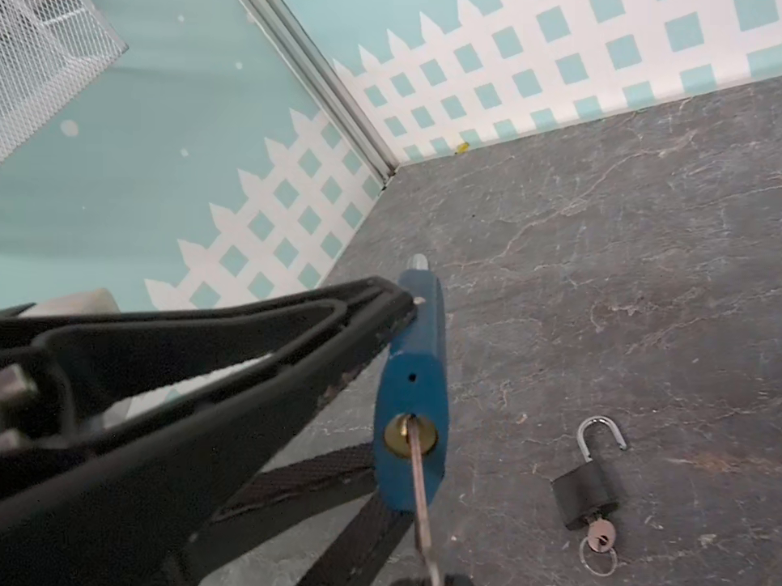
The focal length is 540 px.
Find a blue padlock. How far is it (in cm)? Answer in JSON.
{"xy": [410, 395], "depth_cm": 10.8}
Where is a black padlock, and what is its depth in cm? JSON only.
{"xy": [583, 489], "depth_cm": 32.1}
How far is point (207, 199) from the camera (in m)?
0.700
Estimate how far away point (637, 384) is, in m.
0.357
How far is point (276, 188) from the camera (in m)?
0.764
